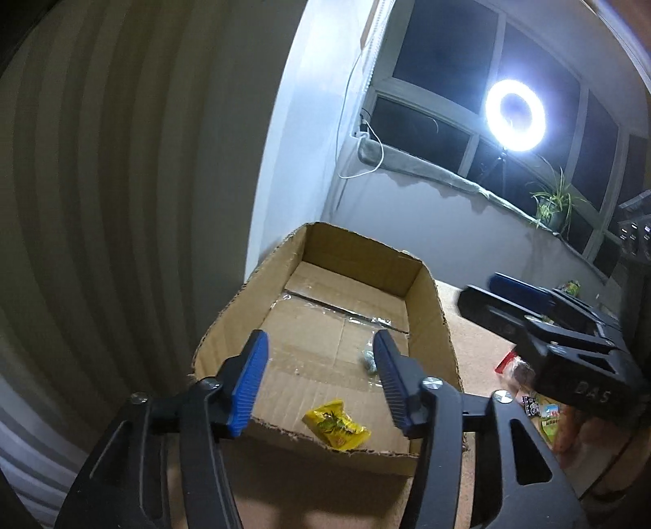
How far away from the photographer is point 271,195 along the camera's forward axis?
199mm

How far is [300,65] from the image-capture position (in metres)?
0.13

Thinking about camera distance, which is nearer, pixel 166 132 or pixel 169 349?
pixel 166 132

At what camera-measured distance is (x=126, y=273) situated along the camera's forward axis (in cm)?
19.0

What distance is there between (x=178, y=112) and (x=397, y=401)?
0.659 ft

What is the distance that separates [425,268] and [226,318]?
246mm

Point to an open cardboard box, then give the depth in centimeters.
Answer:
[427,293], 27.1 centimeters

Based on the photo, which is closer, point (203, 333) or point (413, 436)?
point (413, 436)

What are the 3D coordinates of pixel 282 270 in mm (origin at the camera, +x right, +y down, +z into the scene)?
(-40, 0, 264)

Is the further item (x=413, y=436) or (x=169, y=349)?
(x=169, y=349)

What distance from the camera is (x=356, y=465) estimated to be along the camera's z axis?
0.392 feet

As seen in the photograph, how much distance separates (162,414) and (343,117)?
1.899 feet

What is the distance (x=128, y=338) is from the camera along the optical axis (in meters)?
0.22

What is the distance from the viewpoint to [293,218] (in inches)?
13.76

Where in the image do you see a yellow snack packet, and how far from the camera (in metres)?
(335, 425), 0.149 metres

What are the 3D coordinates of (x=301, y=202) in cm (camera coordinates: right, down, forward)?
(-3.0, -10.6, 37.5)

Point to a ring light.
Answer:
(514, 116)

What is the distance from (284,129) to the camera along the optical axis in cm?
16.0

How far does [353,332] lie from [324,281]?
8.4 cm

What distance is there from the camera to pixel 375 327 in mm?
269
